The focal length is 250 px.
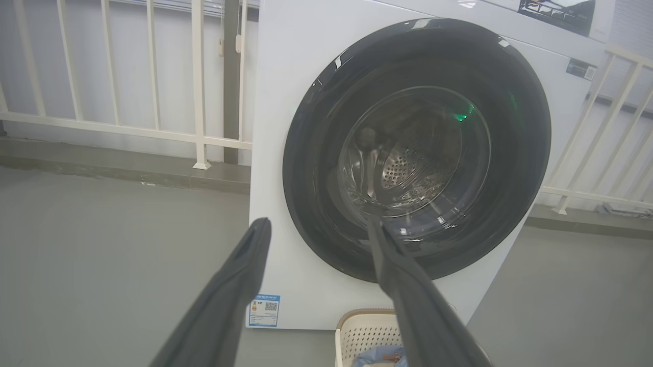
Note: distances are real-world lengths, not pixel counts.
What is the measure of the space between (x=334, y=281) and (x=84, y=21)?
1534 mm

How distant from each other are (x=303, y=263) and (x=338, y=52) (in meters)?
0.402

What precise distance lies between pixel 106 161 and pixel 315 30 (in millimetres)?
1416

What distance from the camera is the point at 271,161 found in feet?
1.447

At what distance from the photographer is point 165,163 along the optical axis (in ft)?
4.413

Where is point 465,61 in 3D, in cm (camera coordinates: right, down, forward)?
(21.6, -20.9, 38.0)

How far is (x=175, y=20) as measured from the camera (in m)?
1.085

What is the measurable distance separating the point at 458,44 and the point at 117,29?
4.699 feet

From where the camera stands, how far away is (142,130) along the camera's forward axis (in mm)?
1253

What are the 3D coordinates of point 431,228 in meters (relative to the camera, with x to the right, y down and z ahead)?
(0.231, 0.069, 0.549)

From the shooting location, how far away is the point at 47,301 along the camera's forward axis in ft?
1.948

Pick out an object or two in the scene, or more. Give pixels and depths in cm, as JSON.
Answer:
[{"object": "white railing", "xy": [153, 66], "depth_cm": 113.4}]

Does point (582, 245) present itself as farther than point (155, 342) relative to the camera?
Yes

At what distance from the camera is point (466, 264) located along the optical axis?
53.3 centimetres

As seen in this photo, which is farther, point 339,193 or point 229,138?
point 229,138

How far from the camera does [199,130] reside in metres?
1.272

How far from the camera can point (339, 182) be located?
48.5 centimetres

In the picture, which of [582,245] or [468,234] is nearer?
[468,234]
